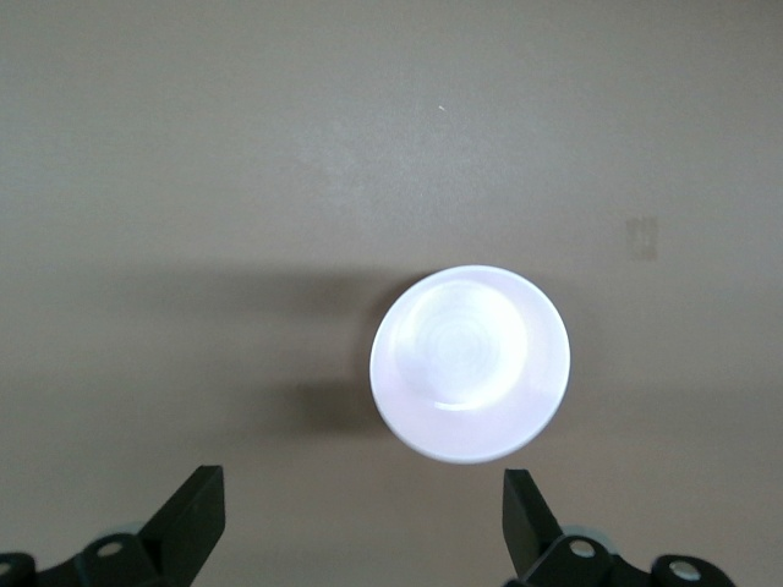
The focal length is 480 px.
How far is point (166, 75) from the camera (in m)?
0.280
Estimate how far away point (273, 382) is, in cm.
31.6
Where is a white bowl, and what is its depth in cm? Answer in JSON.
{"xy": [471, 355], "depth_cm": 32.0}
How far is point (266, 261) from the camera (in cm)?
30.3
